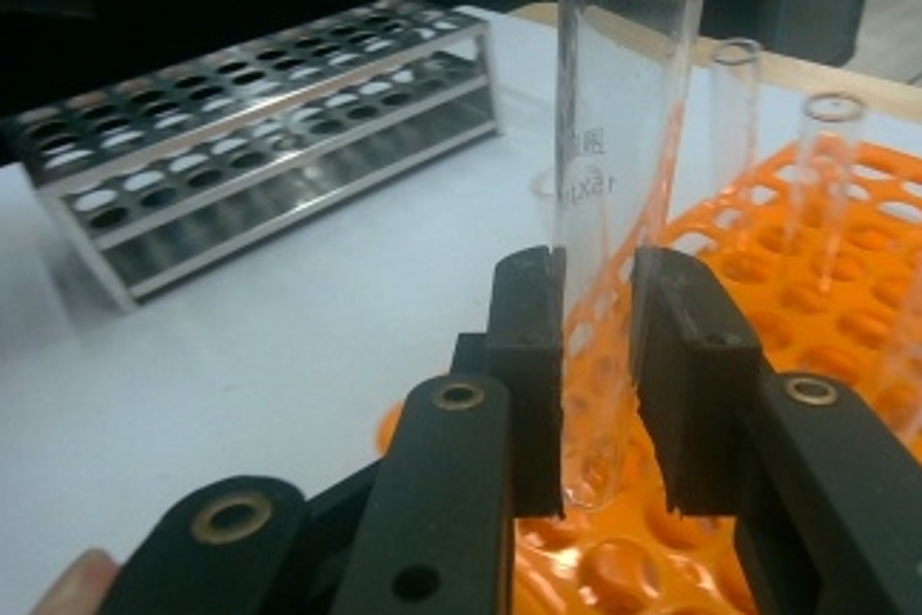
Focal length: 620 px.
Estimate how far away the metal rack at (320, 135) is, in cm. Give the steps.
Physical size ≈ 23.7 cm
Opposite edges: (58, 218), (473, 17)
Apparent size = √((473 - 58)² + (218 - 17)²) = 461 px
Distance = focal length × physical size / apparent size = 620 × 23.7 / 461 = 31.9 cm
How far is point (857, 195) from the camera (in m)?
0.246
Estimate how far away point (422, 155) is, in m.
0.378
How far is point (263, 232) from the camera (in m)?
0.332
